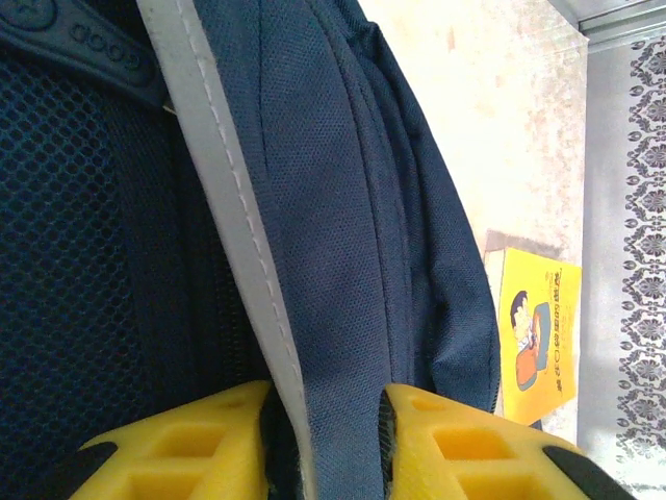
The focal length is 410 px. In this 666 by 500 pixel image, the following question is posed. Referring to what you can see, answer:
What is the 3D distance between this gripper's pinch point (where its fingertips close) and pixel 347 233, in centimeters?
4.0

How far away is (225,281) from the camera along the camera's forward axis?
0.09m

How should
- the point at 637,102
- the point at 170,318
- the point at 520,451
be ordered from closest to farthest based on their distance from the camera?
the point at 520,451 → the point at 170,318 → the point at 637,102

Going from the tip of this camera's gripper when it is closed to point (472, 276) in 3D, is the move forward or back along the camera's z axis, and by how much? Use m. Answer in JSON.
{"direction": "forward", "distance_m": 0.057}

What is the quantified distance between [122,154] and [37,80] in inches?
0.69

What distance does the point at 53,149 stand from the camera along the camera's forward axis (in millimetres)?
73

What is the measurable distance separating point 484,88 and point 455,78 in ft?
0.15

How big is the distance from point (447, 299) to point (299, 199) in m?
0.08

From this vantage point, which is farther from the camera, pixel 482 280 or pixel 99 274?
pixel 482 280

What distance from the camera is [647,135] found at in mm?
544

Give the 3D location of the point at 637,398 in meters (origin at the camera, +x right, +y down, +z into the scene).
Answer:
(0.453, 0.211, 0.589)

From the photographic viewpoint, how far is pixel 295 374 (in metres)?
0.07

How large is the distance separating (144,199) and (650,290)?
688mm

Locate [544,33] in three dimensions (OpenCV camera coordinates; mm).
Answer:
(214, -215, 397)

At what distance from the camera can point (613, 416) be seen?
2.001ft

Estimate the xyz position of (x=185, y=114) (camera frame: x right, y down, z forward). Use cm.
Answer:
(-2.2, -2.2, 6.5)

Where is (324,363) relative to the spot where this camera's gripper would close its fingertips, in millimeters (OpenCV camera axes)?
(-1, -9, 2)

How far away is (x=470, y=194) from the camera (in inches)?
11.66

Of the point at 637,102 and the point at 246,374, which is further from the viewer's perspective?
the point at 637,102

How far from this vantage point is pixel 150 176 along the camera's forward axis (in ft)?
0.28

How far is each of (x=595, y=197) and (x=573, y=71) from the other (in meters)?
0.20

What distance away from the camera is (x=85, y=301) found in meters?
0.08

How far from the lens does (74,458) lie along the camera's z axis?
0.06 meters

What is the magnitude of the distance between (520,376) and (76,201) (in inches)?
13.60

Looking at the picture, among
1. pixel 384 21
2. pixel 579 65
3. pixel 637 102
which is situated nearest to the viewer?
pixel 384 21

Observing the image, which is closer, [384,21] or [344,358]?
[344,358]

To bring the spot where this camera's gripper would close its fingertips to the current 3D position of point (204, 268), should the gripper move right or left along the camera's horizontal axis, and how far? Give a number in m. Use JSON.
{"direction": "left", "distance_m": 0.028}
